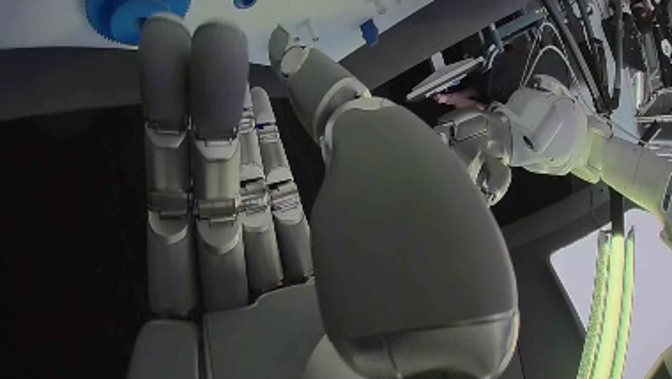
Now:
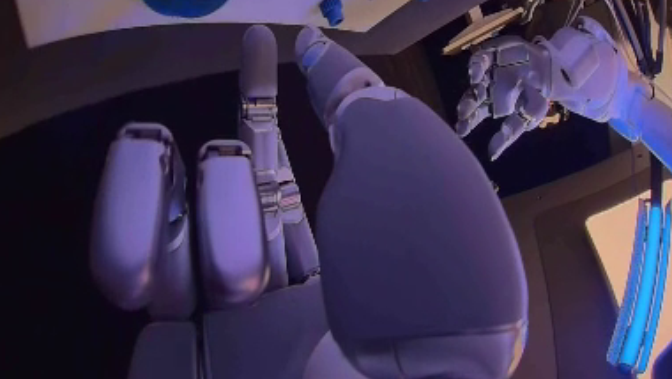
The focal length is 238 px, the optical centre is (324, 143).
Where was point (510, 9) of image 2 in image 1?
[471, 59]
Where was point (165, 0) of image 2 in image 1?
[108, 26]
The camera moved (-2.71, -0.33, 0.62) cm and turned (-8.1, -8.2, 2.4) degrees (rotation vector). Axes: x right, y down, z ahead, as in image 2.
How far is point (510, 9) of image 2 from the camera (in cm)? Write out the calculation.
Match in image 1: (471, 59)
Lens distortion: too large to triangulate
Estimated depth: about 109.3 cm
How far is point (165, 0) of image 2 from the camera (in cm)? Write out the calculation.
Match in image 1: (108, 26)
Lens distortion: too large to triangulate
Estimated depth: about 9.5 cm
